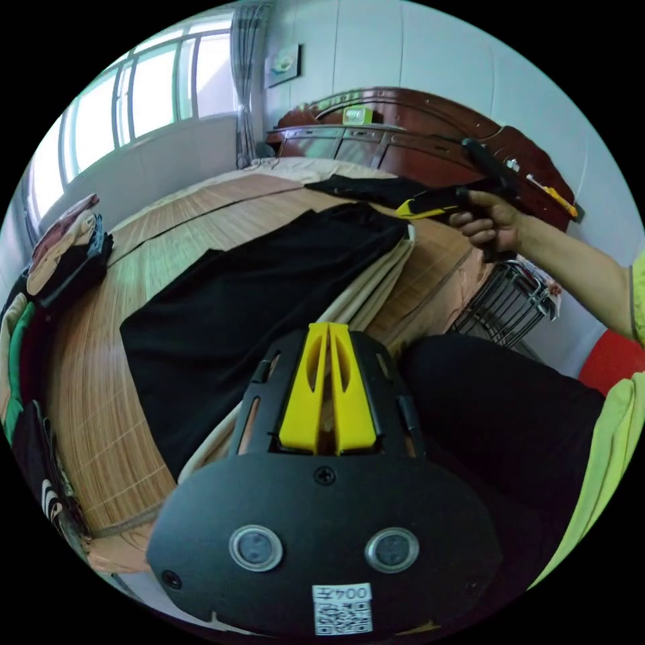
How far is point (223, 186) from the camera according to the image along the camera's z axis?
99.1 cm

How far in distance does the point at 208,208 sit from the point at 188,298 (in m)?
0.700

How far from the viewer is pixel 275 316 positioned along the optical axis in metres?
0.288

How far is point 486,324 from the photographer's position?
39.51 inches

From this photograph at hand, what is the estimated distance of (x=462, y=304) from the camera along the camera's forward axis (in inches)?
19.74

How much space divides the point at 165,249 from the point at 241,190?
654mm

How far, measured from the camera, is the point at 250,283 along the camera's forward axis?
1.079ft

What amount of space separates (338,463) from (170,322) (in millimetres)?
357

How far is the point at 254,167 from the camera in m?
1.400

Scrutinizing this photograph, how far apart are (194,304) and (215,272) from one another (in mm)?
83

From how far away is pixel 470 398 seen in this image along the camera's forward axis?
0.196 metres

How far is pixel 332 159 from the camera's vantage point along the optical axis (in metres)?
1.128

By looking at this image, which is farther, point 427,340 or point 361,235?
point 361,235

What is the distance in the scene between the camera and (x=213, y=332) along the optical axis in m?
0.263

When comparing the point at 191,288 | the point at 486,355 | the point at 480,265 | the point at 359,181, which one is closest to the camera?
the point at 486,355

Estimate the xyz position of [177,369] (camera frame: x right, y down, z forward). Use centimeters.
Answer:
(-21.5, 5.9, 22.3)

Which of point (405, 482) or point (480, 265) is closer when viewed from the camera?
point (405, 482)

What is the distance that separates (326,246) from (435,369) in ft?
1.074

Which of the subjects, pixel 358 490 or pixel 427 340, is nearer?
pixel 358 490

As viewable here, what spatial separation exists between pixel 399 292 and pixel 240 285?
304mm

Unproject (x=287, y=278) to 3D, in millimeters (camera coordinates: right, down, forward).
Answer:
(-68, -93, 337)

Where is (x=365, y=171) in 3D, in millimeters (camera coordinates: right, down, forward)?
(269, -1020, 961)

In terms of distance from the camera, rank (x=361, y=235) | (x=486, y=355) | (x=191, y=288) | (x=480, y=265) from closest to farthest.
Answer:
(x=486, y=355), (x=191, y=288), (x=361, y=235), (x=480, y=265)
